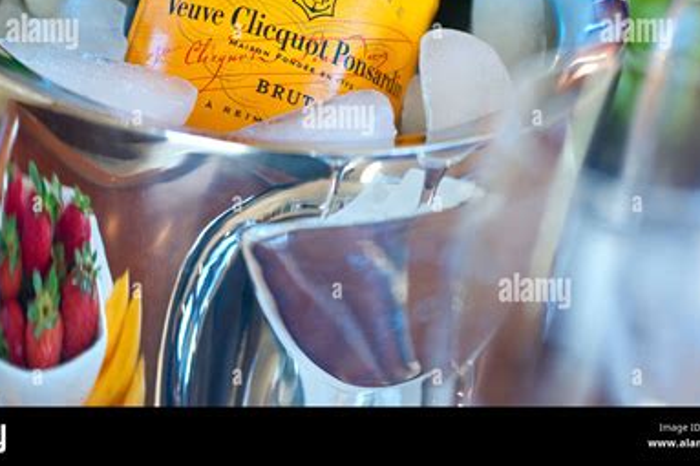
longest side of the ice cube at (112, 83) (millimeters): 50
